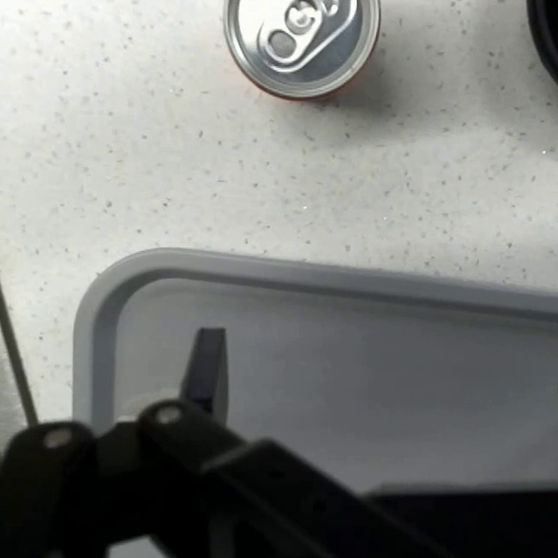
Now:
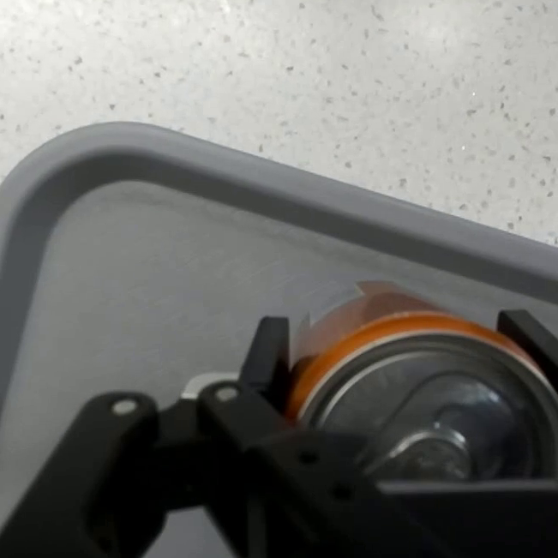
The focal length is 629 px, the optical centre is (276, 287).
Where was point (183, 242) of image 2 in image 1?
[206, 313]
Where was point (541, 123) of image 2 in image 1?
[437, 191]
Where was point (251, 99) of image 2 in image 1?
[233, 209]
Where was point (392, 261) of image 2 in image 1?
[348, 305]
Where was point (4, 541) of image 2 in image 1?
on the gripper
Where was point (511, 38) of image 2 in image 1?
[406, 136]
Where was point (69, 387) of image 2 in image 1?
hidden
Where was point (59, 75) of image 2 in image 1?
[98, 216]
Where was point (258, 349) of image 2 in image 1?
on the gripper
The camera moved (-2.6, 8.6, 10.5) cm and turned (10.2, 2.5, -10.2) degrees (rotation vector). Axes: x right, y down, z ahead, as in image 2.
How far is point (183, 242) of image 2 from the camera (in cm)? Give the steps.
Match in image 1: (206, 313)
Lens distortion: small
Corrected for the turn = (206, 313) rotated by (-10.2, -2.5, 10.2) degrees = (163, 411)
Disparity in y = 411 − 242 = 169 px
Pixels from centre = 411 − 287 = 124 px
Depth = (focal length × move down − pixels from centre × move ahead) / disparity = (629 × 8.6 − 124 × 10.5) / 169 = (5409.4 − 1302) / 169 = 4107.4 / 169 = 24.3 cm
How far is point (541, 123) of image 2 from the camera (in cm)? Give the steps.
Match in image 1: (437, 191)
Lens distortion: small
Corrected for the turn = (437, 191) rotated by (-10.2, -2.5, 10.2) degrees = (411, 331)
Disparity in y = 331 − 123 = 208 px
Pixels from centre = 331 − 287 = 44 px
Depth = (focal length × move down − pixels from centre × move ahead) / disparity = (629 × 8.6 − 44 × 10.5) / 208 = (5409.4 − 462) / 208 = 4947.4 / 208 = 23.8 cm
